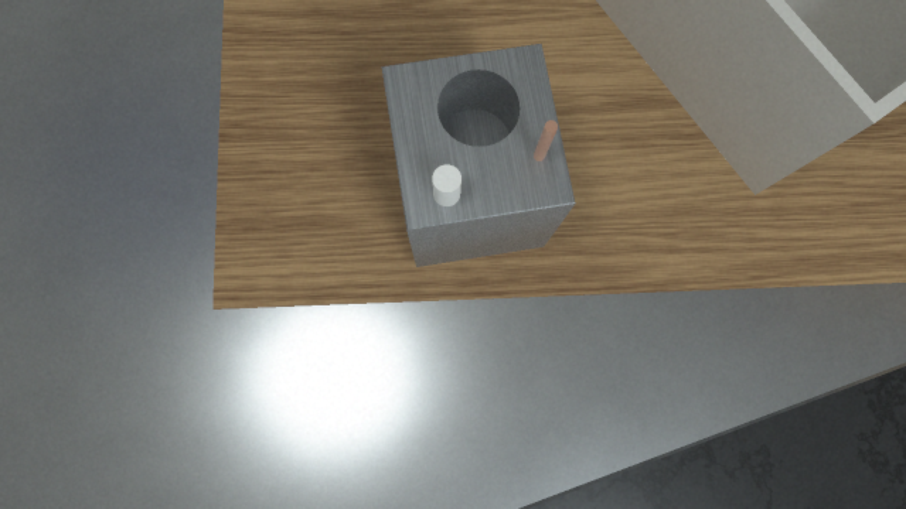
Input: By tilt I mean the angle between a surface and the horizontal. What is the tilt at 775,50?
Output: Approx. 90°.
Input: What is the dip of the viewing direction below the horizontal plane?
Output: Approx. 79°.
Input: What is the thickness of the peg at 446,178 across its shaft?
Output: Approx. 10 mm.
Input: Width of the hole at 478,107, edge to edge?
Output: Approx. 32 mm.
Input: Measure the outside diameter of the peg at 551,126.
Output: Approx. 4 mm.
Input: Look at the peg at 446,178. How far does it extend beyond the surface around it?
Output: Approx. 18 mm.
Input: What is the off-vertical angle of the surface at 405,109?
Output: Approx. 90°.
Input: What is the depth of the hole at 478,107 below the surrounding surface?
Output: Approx. 37 mm.
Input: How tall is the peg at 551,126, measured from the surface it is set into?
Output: Approx. 28 mm.
